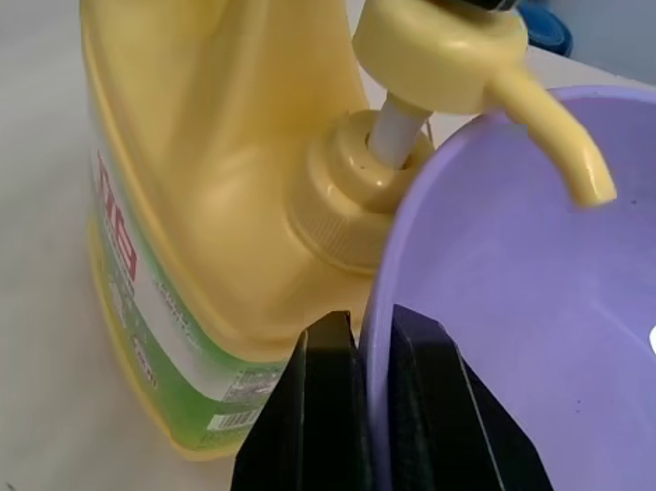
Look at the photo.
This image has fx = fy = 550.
Q1. how far the spot at (444,74) from the spot at (211,244)
(Unit: centimeters) Digits only.
A1. 7.5

Q2. Tell me the distance between the camera and the spot at (323,216). (Unit: centimeters) Digits only.
A2. 12.4

Q3. closer to camera: the spot at (398,255) or the spot at (519,232)?
A3. spot at (398,255)

Q4. What's the camera depth reading for the spot at (211,244) in centimeters? Digits only.
A4. 13.9

Q5. How much distance separates the camera from the spot at (593,237) in centimeters? Digits only.
A5. 13.4

Q6. Need depth of the spot at (249,303) from the camera. (Unit: centimeters) Digits only.
A6. 13.6

Q7. Looking at this photo, what's the depth of the spot at (444,74) in centimeters? Digits only.
A7. 8.8

Q8. Measure the spot at (593,237) to the spot at (398,255), straight line. (Unit: centimeters) Digits only.
A8. 7.5

